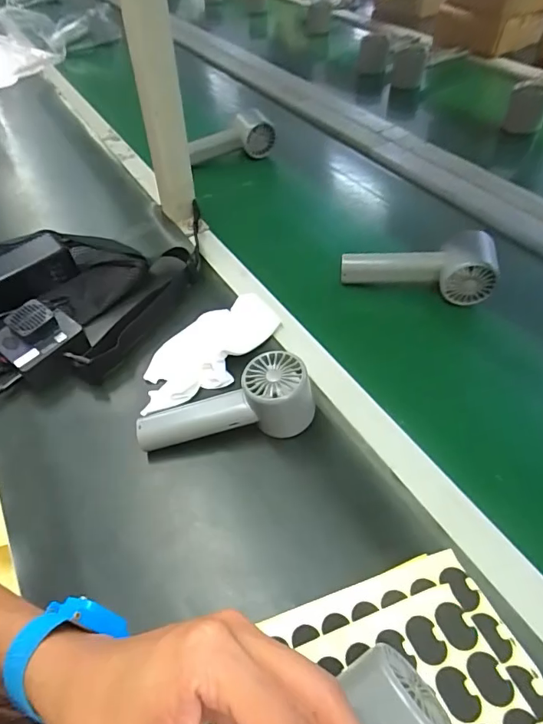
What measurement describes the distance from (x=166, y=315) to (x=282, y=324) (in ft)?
0.425

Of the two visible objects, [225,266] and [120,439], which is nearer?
[120,439]

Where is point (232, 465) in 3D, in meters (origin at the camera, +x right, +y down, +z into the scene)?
(-0.036, 0.092, 0.398)

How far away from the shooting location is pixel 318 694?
15.9 centimetres

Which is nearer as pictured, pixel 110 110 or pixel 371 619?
pixel 371 619

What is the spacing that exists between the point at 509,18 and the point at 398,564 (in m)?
1.094

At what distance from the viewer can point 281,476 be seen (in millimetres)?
382

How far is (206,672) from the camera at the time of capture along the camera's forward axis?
0.150 metres

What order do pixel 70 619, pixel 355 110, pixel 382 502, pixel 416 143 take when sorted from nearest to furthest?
pixel 70 619, pixel 382 502, pixel 416 143, pixel 355 110

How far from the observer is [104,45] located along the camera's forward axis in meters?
1.304

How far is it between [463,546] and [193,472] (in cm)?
21.9

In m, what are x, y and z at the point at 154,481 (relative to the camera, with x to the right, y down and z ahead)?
(-0.104, 0.107, 0.395)

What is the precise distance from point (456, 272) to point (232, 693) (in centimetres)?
45.3

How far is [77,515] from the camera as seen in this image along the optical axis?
375 mm

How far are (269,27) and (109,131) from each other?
796 mm

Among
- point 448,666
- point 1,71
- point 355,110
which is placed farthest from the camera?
point 1,71

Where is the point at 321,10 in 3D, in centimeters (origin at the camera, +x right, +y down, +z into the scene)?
(12.1, -89.5, 132.0)

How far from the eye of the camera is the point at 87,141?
0.913 meters

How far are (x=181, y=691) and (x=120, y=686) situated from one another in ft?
0.080

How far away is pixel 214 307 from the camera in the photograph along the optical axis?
0.525 m

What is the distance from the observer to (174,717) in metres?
0.149

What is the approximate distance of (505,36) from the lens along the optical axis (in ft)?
3.298

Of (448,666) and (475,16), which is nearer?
(448,666)
